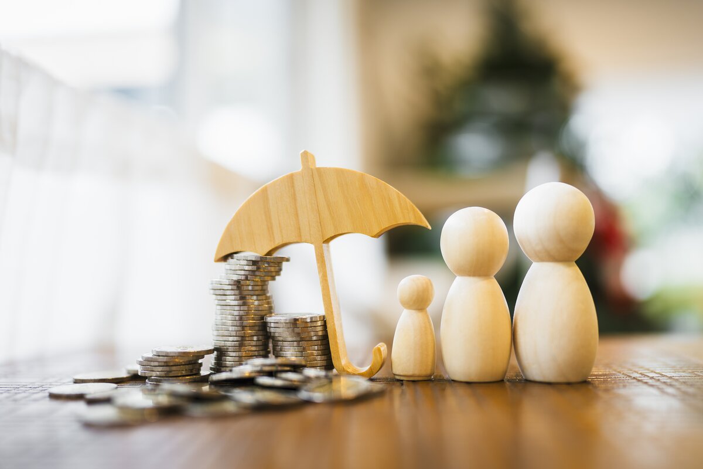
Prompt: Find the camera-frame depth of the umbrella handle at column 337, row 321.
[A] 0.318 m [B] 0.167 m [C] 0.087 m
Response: [A]

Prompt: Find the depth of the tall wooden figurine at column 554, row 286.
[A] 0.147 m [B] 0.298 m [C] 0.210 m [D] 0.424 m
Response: [B]

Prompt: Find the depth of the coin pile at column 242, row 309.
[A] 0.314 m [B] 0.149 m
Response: [A]

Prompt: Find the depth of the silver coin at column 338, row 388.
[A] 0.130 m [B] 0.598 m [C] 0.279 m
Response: [C]

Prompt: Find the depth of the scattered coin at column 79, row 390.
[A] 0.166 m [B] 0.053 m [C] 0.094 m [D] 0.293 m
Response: [D]

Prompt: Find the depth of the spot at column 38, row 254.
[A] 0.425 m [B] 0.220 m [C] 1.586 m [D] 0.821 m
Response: [A]

